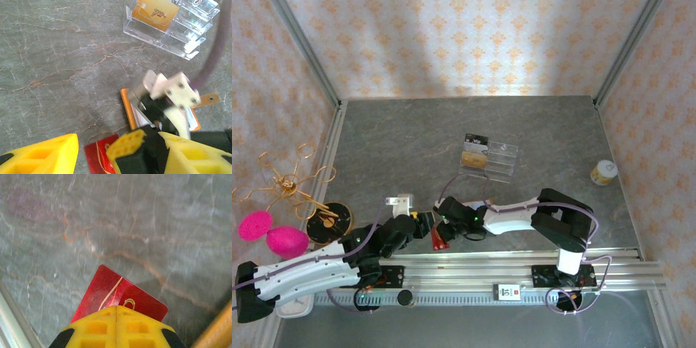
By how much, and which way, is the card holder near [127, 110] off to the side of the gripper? 1.8 cm right
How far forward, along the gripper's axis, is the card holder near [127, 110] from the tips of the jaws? 11.8 cm
